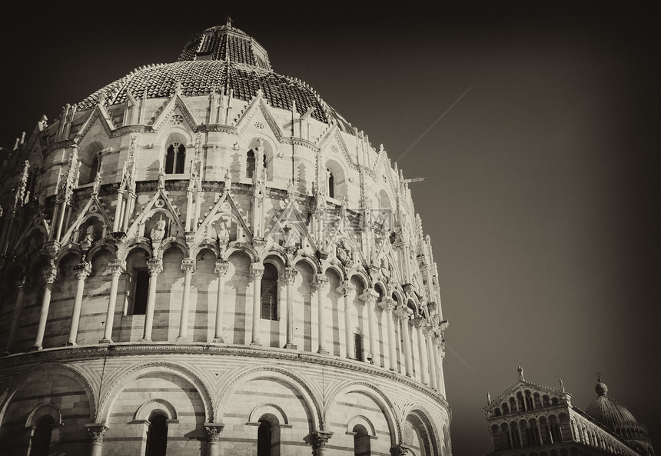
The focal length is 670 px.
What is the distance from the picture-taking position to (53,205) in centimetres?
2566

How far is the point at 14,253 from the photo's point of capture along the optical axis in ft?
81.3

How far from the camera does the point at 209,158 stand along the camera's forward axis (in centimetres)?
2580

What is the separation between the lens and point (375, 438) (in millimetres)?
23219

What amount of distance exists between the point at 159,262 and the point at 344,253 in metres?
6.96

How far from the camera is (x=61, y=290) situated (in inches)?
920

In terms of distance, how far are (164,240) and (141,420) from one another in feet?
20.2

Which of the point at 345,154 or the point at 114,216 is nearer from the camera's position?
the point at 114,216

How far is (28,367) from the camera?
21.8 meters

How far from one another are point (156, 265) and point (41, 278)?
4426mm

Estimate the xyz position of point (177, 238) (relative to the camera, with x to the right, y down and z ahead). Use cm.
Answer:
(-533, 37, 2330)

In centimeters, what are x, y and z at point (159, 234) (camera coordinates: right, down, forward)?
(-594, 21, 2330)

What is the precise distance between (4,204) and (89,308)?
879 cm

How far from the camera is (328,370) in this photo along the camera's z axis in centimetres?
2286

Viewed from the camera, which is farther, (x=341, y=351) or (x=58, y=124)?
(x=58, y=124)

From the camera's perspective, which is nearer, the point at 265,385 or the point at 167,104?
the point at 265,385

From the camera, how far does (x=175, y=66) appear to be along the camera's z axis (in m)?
32.0

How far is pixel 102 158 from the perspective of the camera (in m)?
26.5

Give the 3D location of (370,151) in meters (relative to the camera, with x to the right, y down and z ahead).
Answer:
(1.81, -3.51, 30.66)

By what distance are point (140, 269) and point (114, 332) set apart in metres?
2.52

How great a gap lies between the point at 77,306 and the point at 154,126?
25.9 ft
